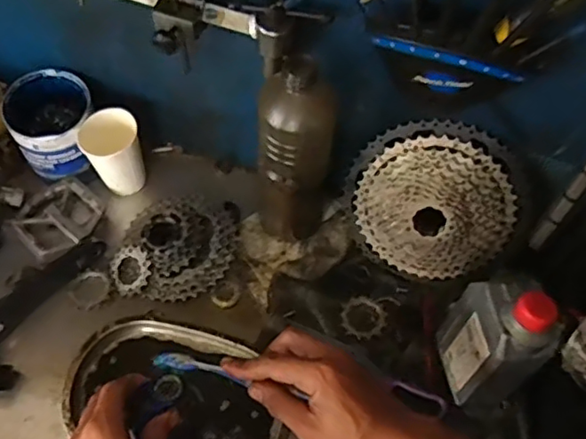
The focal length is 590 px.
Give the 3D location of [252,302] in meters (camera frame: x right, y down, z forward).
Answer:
(-0.047, 0.095, 0.671)

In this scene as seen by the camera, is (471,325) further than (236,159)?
No

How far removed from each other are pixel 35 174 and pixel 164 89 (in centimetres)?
21.0

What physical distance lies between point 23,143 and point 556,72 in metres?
0.562

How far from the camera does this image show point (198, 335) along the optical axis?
623 millimetres

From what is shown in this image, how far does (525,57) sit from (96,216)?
496 millimetres

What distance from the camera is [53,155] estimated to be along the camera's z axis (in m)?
0.688

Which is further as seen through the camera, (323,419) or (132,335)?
(132,335)

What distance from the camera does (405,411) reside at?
47.6 cm

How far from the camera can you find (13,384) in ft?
1.957

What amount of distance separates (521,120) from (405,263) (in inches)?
7.85

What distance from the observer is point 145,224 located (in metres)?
0.682

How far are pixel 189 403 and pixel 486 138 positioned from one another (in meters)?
0.402

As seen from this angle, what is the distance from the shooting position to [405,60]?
0.508 meters

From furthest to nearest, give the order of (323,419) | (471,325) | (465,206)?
(465,206) → (471,325) → (323,419)

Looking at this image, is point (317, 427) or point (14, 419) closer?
point (317, 427)

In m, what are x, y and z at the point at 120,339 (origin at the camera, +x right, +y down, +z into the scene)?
(-0.183, 0.128, 0.618)

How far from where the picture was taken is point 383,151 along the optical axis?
2.083 feet

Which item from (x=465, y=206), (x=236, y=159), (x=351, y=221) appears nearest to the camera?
(x=465, y=206)

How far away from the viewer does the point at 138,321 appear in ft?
2.045

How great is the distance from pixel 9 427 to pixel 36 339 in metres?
0.101

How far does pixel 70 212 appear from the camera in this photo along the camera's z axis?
725mm

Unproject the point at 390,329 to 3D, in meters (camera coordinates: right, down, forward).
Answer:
(0.107, 0.121, 0.656)
